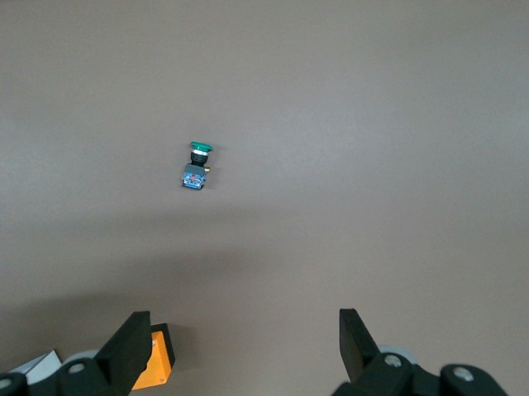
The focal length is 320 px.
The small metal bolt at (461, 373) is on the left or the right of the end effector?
Right

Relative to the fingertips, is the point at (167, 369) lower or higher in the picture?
Lower

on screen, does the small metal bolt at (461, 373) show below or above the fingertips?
Below

